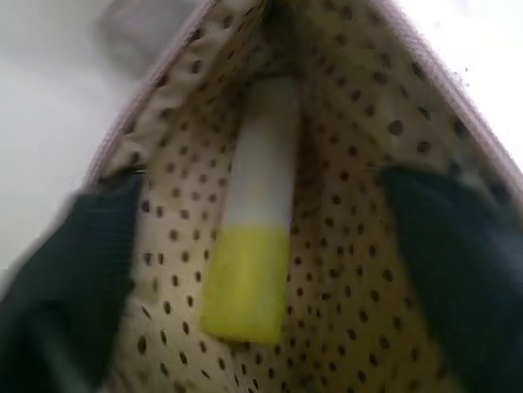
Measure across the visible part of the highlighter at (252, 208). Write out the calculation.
Physical span ≈ 2.1 cm
Opposite edges: (225, 205), (291, 213)
Span in the image = √((291 − 225)² + (213 − 205)²) = 66 px
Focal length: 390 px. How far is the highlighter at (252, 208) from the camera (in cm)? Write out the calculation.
Depth = focal length × physical span ÷ span in the image = 390 × 2.1 ÷ 66 = 12.4 cm
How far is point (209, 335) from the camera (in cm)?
11.7
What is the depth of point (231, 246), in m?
0.12
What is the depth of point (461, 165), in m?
0.08
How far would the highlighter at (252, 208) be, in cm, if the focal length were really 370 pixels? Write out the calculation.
Depth = focal length × physical span ÷ span in the image = 370 × 2.1 ÷ 66 = 11.8 cm
